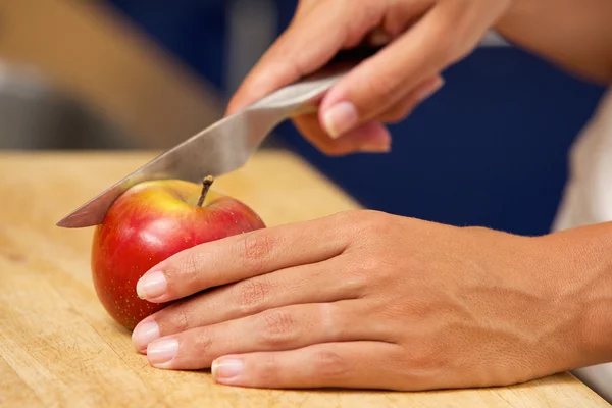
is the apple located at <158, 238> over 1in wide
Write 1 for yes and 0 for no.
1
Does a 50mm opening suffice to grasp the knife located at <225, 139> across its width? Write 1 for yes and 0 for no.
1
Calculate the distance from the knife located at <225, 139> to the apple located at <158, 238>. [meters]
0.09m
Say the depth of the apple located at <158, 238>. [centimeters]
50cm
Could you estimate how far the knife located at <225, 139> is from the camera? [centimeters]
57cm
